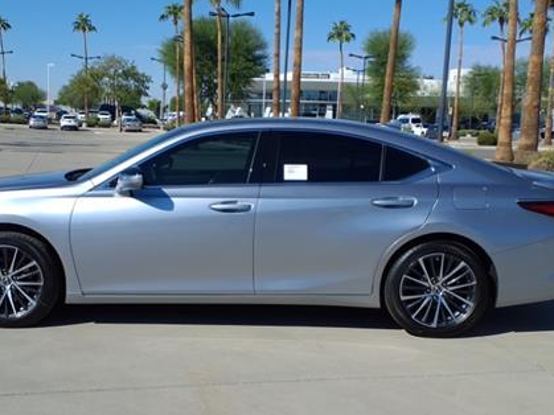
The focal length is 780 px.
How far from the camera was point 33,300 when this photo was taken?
18.2 feet

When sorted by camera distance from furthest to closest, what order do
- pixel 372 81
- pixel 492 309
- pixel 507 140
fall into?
pixel 372 81, pixel 507 140, pixel 492 309

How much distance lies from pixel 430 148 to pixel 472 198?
49 centimetres

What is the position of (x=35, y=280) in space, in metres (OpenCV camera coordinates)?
(-1.76, 0.53, 5.54)

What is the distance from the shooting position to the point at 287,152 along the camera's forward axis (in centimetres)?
571

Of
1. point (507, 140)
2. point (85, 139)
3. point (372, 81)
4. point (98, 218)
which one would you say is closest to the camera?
point (98, 218)

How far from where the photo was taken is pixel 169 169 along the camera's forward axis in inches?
222

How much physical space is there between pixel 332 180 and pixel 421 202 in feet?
2.13

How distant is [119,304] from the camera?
20.1 ft

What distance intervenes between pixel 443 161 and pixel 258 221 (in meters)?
1.45

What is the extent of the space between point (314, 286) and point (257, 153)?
104cm

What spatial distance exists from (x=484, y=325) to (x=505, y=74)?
86.5 feet

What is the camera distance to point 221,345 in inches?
211

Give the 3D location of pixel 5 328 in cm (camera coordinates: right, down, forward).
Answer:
(-200, 89, 558)

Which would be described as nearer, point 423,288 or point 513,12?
point 423,288

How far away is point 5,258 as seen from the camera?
18.0ft

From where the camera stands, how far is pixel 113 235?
5462 mm

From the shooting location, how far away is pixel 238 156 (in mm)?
5706

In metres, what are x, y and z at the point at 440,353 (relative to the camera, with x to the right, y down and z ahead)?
(1.13, 1.01, 5.42)

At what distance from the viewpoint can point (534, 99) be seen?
74.6 feet

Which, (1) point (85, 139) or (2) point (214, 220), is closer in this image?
(2) point (214, 220)

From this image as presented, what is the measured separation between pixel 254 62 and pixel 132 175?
2700 inches
